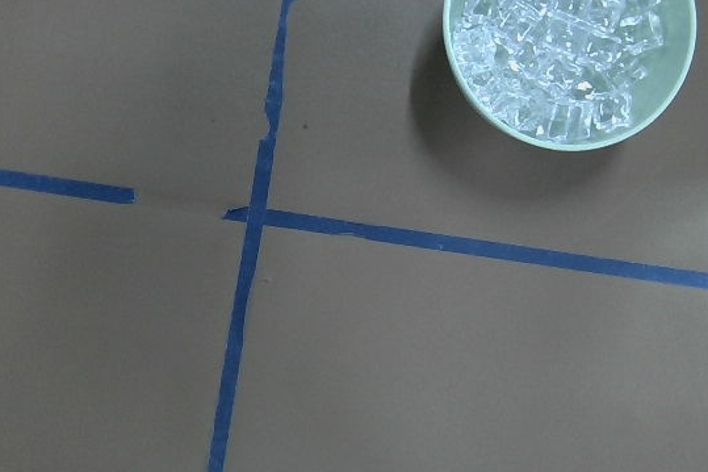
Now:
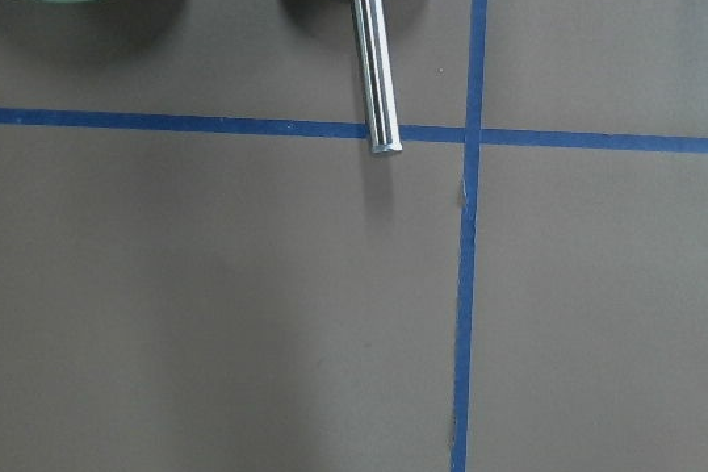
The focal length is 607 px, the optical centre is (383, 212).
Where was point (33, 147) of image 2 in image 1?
[453, 276]
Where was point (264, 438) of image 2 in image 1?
out of view
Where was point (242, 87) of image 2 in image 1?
[667, 235]
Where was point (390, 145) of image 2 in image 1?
out of view
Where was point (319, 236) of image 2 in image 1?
out of view
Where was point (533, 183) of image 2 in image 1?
out of view
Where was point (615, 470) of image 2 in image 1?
out of view
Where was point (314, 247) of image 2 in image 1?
out of view
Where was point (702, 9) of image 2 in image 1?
out of view
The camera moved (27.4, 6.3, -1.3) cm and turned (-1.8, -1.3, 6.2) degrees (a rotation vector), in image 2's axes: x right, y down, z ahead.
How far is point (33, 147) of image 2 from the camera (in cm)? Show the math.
In image 1: (453, 276)
Lens distortion: small
Without the rotation = (453, 276) rotated by (1.8, 1.3, -6.2) degrees = (472, 248)
Shift in x = 472 − 33 = 439 px
Pixels from centre = 472 − 383 = 89 px
Depth = (focal length × move right − pixels from centre × move ahead) ÷ shift = (607 × 27.4 − 89 × (-1.3)) ÷ 439 = (16631.8 − (-115.7)) ÷ 439 = 16747.5 ÷ 439 = 38.1 cm
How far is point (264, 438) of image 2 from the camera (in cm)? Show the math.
In image 1: out of view, so can't triangulate
Estimated depth ≈ 39.1 cm
